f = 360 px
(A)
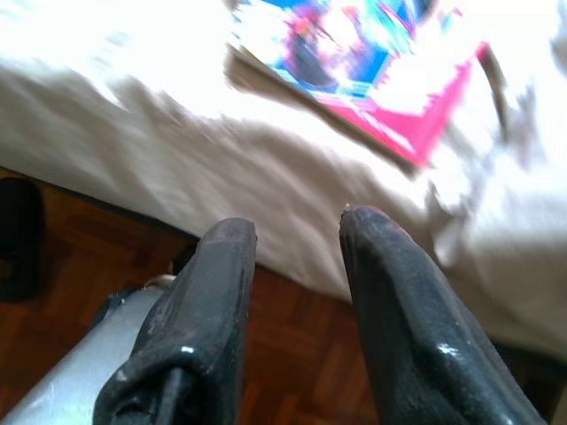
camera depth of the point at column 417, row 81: 231 mm.
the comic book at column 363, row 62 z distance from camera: 226 mm.
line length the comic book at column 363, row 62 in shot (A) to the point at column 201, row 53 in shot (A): 104 mm.
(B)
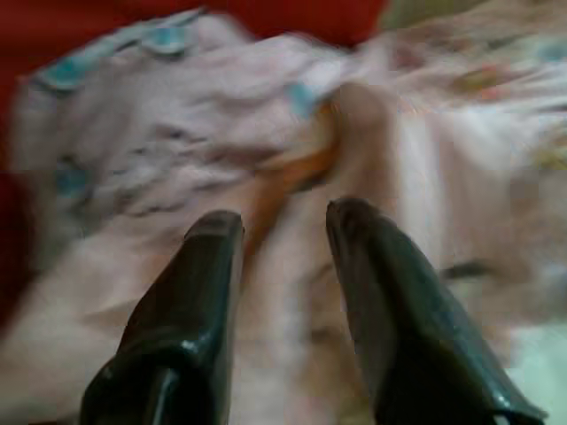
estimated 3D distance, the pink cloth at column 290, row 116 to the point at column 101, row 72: 175 mm.
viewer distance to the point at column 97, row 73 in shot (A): 219 mm.
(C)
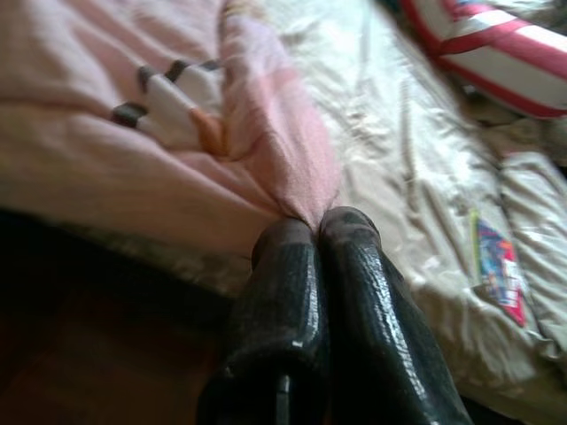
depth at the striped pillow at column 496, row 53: 920 mm.
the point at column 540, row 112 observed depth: 921 mm.
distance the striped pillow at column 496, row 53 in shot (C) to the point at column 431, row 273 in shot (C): 678 mm.
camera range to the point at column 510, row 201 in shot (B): 218 mm.
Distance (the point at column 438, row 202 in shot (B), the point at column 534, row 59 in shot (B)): 547 mm.
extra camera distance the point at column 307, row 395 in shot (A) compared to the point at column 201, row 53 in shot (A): 638 mm.
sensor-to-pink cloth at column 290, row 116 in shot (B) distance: 333 mm.
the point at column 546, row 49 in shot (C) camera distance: 878 mm.
